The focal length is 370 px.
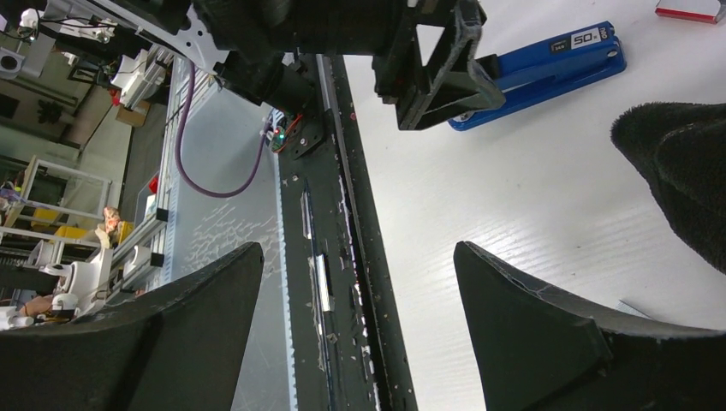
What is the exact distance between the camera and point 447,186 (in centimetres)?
36.7

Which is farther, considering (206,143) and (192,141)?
(192,141)

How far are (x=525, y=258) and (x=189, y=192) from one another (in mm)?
693

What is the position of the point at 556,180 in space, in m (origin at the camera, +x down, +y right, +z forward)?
(-0.022, 0.159, 0.299)

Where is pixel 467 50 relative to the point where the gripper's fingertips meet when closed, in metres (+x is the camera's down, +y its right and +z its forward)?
(-0.101, 0.059, 0.049)

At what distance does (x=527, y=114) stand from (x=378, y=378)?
28.5 centimetres

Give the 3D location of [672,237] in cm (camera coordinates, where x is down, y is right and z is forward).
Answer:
(2.0, 20.5, 24.1)

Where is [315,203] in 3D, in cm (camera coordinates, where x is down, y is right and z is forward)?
(-0.5, -6.0, 48.9)

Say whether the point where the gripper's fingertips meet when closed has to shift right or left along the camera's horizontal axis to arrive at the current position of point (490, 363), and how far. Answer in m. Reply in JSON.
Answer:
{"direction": "right", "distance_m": 0.040}

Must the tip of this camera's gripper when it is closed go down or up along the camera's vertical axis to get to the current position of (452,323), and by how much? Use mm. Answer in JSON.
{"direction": "down", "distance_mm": 86}

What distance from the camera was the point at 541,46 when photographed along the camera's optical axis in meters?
0.292

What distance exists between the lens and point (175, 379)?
7.9cm

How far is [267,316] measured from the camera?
0.490 metres

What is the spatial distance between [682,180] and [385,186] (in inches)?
11.10

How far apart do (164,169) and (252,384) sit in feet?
2.149

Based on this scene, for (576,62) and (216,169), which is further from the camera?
(216,169)

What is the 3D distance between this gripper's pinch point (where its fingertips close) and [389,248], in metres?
0.247

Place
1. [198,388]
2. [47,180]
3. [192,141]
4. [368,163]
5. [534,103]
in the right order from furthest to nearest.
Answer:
[47,180] → [192,141] → [368,163] → [534,103] → [198,388]

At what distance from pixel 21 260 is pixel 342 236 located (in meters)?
3.863

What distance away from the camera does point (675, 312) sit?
0.755 feet

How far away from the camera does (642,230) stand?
0.252m

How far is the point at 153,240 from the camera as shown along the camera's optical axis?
2.755ft

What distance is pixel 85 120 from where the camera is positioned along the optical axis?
16.262 ft

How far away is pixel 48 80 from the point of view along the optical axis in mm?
4817

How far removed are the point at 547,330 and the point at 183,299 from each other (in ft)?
0.266

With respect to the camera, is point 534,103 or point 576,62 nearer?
point 576,62

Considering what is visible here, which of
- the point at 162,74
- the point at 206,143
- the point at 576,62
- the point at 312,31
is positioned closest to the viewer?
the point at 312,31
